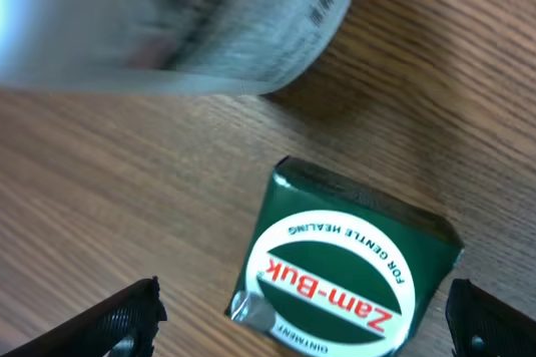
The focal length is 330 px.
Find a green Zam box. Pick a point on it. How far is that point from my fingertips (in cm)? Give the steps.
Where the fingertips would meet: pixel (302, 296), depth ≈ 9.5 cm
Green Zam box: pixel (355, 254), depth ≈ 10.1 cm
Forward = object depth − fingertip depth = 10.1 − 9.5 = 0.6 cm
Right of the fingertips ≈ 1.6 cm
Down from the fingertips ≈ -1.1 cm
Distance = √(forward² + right² + down²) = √(0.6² + 1.6² + (-1.1)²) = 2.0 cm
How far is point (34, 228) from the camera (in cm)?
16.6
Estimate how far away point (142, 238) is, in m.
0.15
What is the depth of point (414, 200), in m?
0.12
